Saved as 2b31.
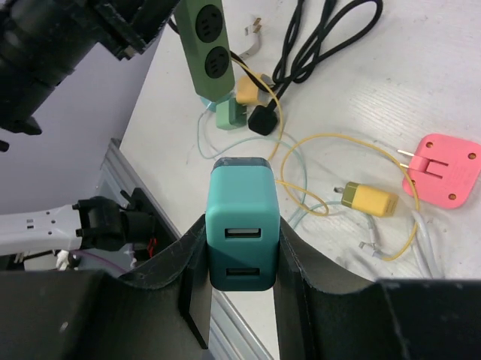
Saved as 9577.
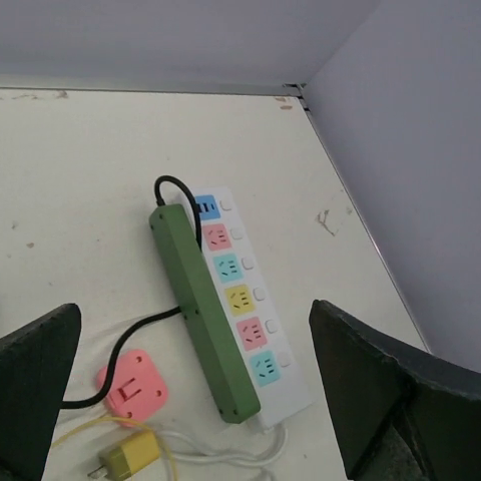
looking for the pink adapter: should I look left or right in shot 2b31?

right

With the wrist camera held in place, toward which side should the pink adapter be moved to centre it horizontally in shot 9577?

right

